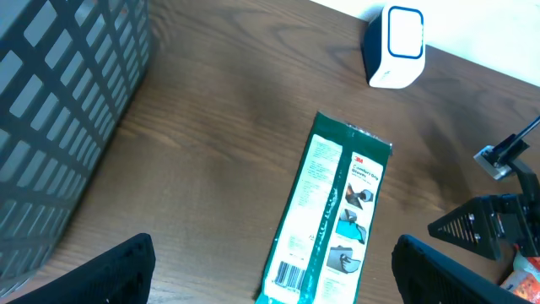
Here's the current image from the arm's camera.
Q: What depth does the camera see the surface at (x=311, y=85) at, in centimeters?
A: 47.4 cm
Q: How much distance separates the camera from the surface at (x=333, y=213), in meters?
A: 0.409 m
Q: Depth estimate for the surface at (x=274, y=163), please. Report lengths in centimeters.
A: 41.6 cm
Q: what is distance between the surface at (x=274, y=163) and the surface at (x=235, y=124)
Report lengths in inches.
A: 3.3 in
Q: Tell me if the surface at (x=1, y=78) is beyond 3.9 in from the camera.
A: yes
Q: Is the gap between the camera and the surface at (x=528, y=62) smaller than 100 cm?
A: yes
